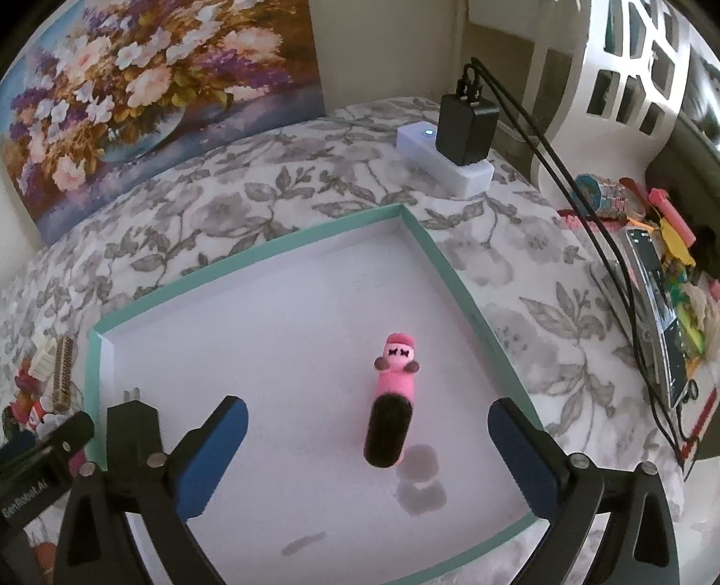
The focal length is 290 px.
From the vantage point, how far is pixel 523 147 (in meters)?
0.345

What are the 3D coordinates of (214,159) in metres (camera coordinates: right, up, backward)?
(-0.203, 0.190, -0.341)

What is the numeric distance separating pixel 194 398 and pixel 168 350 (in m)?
0.050

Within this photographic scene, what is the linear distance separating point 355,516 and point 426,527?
42mm

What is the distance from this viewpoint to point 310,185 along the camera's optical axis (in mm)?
282

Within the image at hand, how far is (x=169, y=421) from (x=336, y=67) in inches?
20.38

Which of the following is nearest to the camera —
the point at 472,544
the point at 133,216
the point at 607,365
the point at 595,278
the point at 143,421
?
the point at 472,544

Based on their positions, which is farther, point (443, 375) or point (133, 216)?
point (133, 216)

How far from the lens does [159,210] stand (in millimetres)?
290

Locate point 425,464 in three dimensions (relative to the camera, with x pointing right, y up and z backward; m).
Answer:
(0.038, -0.098, -0.143)

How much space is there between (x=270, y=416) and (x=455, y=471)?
117 millimetres

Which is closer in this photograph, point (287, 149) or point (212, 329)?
point (212, 329)

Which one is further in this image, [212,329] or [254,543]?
[212,329]

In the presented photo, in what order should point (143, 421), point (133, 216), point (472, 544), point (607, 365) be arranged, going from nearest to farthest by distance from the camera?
1. point (472, 544)
2. point (143, 421)
3. point (607, 365)
4. point (133, 216)

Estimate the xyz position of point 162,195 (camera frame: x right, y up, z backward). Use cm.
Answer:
(-26.3, 13.5, -30.8)

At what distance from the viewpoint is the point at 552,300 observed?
20.0 centimetres

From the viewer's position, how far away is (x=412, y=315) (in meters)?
0.195

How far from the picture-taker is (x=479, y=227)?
0.243 meters

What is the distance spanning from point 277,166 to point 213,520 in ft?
1.131

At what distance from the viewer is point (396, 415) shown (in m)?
0.117

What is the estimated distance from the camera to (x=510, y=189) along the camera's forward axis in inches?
10.91

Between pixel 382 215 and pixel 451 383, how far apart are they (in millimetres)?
132

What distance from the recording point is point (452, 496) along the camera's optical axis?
0.131 metres
